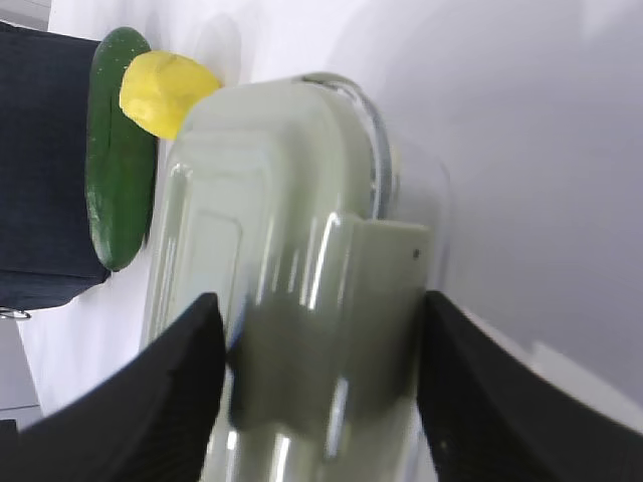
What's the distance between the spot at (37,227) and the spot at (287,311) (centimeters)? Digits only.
36.0
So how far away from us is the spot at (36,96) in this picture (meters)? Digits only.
0.412
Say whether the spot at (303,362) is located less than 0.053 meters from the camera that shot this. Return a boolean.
false
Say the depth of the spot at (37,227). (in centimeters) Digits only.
39.1
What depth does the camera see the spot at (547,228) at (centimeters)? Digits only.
13.2
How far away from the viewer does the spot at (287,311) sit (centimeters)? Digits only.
10.4
